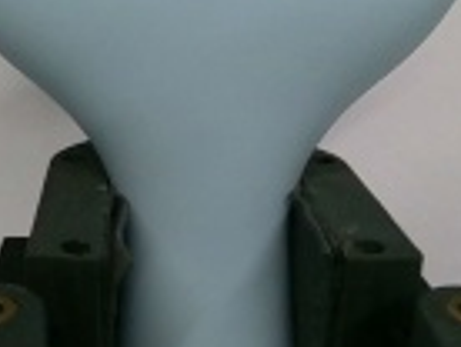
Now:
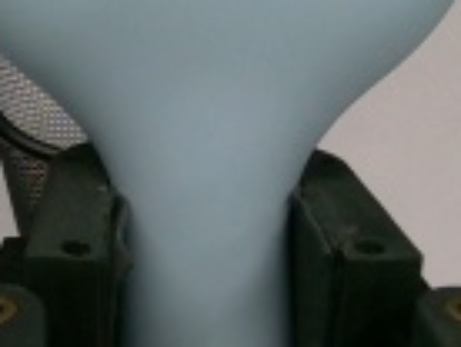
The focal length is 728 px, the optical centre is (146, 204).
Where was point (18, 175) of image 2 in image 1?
out of view
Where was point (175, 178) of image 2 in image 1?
moved
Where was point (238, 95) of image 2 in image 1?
moved
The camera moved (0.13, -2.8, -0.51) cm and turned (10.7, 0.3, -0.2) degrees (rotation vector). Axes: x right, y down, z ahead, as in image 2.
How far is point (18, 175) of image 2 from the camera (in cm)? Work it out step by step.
Match in image 1: out of view, so can't triangulate
Depth ≈ 23.1 cm
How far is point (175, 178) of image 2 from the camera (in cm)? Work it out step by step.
Match in image 1: it moved, so can't triangulate
Depth ≈ 8.9 cm
